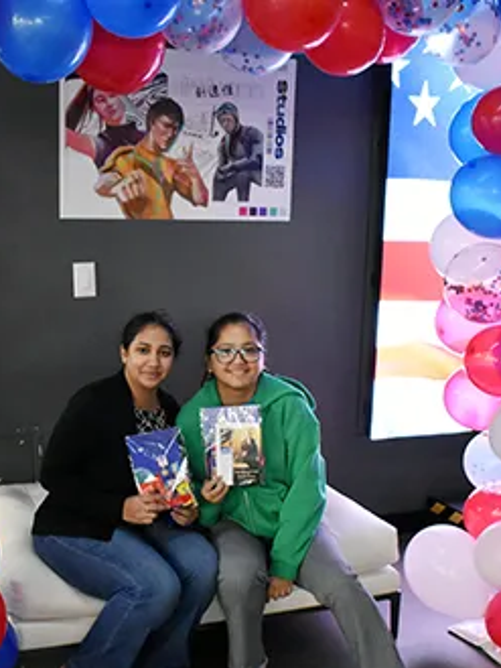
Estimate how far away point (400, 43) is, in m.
2.599
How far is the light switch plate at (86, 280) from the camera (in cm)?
349.6
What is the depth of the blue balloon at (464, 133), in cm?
296.7
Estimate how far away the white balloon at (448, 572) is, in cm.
301.6
